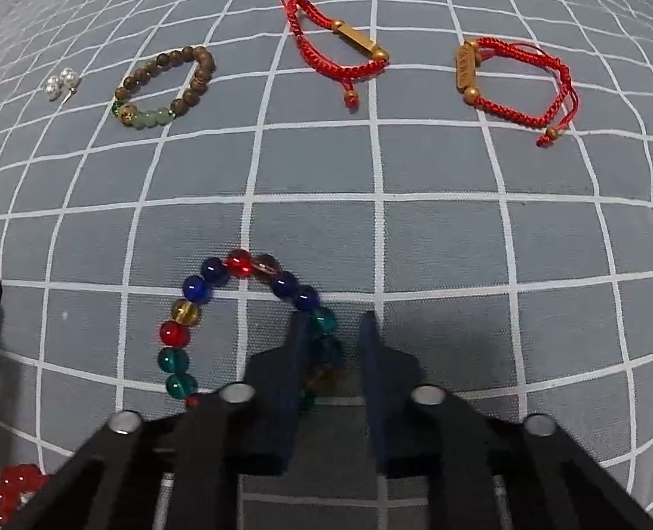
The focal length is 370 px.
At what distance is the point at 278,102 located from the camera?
15.6 centimetres

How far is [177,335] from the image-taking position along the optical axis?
0.404 feet

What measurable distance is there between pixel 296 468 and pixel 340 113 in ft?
0.463

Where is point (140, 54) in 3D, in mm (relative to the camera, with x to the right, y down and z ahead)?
(-121, -132, 185)

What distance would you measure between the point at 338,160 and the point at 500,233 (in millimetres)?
69

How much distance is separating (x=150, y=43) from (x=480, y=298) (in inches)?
9.45

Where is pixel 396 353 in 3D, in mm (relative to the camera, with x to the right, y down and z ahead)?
(19, 24, 95)

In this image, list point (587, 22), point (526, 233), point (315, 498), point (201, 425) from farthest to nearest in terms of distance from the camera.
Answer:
point (587, 22) > point (526, 233) > point (315, 498) > point (201, 425)

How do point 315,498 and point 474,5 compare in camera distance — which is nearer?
point 315,498

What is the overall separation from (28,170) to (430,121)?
0.223m

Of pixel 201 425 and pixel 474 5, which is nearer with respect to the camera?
pixel 201 425

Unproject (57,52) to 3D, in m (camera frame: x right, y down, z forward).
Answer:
(-0.231, -0.172, 0.210)

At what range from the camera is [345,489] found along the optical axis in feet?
0.347

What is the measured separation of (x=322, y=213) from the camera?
0.443ft

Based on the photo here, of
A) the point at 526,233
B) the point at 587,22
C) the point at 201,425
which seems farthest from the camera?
the point at 587,22

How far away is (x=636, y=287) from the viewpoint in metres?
0.114

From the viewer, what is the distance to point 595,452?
9.7 centimetres

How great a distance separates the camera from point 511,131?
0.140 meters

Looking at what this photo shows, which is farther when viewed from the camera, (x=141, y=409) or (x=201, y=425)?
(x=141, y=409)

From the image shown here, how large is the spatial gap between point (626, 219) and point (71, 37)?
40.9cm

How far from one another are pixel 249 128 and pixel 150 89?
2.95 inches

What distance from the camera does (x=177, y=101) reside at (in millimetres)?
155

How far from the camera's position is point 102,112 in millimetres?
168
